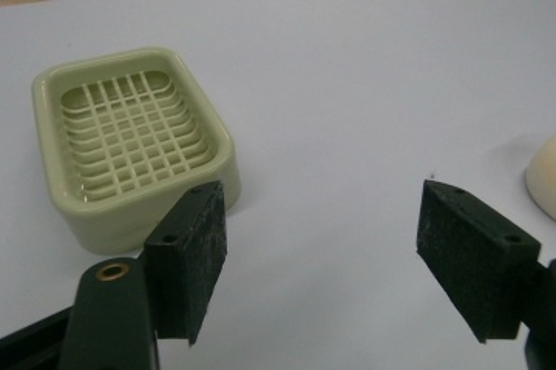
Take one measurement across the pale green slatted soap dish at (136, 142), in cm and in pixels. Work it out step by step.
Actual size ≈ 8.4 cm
Edges: (46, 167), (226, 131)
Size in the image = sqrt((226 - 46)^2 + (167 - 131)^2) = 184 px
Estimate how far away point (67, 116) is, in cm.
19.6
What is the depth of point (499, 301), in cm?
6.9
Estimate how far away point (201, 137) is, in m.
0.190
